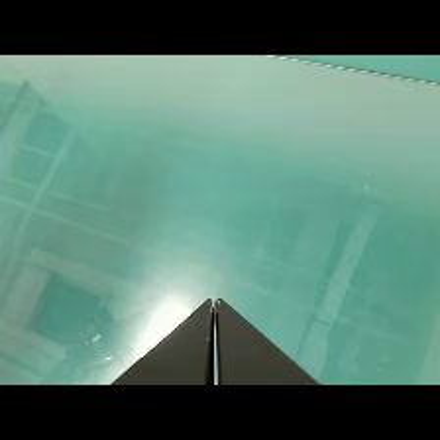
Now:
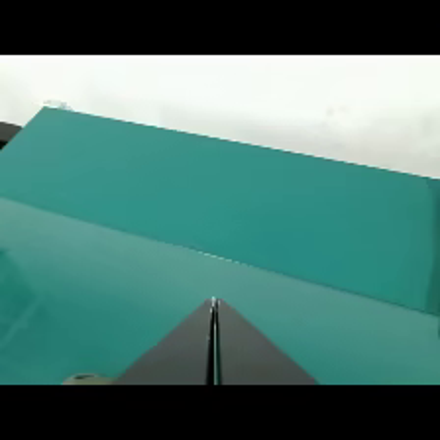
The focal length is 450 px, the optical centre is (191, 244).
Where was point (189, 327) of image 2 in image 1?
on the gripper
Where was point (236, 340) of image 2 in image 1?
on the gripper
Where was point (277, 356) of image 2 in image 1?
on the gripper
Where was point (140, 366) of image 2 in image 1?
on the gripper
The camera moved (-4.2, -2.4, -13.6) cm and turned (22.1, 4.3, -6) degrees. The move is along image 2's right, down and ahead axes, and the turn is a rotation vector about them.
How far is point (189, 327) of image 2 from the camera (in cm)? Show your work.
In image 1: it moves with the camera, so can't triangulate
Estimated depth: about 13.9 cm
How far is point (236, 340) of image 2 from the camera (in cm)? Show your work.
In image 1: it moves with the camera, so can't triangulate
Estimated depth: about 13.1 cm
